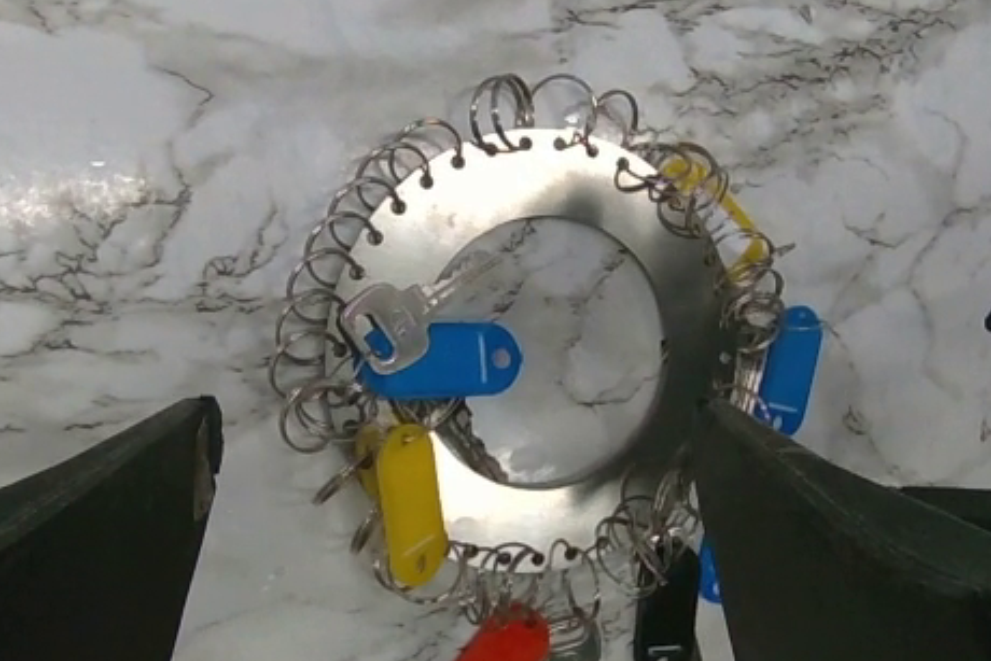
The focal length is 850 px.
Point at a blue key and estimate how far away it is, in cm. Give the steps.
Pixel: (470, 360)
Edge pixels: (440, 321), (440, 397)
Apparent size = 397 - 321 = 76 px
Actual size: about 2.2 cm
Depth = focal length * actual size / apparent size = 850 * 2.2 / 76 = 24.6 cm
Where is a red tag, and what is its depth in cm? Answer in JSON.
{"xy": [509, 649], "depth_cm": 26.5}
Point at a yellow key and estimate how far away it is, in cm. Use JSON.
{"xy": [408, 483], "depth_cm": 24.0}
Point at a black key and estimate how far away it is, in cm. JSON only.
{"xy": [666, 640], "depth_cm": 28.6}
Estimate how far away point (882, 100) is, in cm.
31.4
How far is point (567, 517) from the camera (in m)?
0.273
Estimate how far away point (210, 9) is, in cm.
23.0
